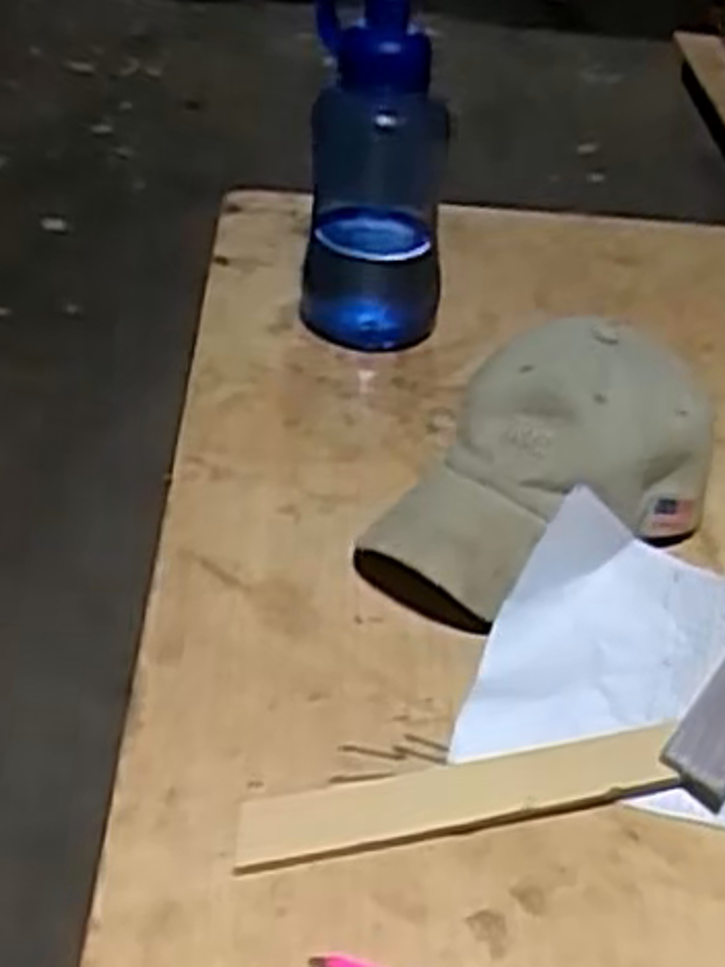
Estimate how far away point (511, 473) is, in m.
0.785
